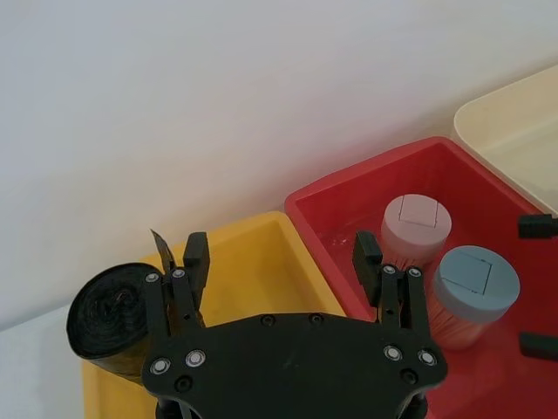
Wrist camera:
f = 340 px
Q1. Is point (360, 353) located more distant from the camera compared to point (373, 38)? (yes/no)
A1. No.

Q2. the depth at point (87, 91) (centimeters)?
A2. Approximately 20.7 centimeters.

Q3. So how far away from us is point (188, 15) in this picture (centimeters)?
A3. Approximately 21.0 centimeters.

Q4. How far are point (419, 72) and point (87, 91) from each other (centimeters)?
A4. Approximately 30.0 centimeters.

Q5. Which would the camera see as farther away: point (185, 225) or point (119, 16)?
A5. Point (185, 225).

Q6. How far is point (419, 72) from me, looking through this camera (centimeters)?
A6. Approximately 34.3 centimeters.

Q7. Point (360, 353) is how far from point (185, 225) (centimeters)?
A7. Approximately 23.4 centimeters.

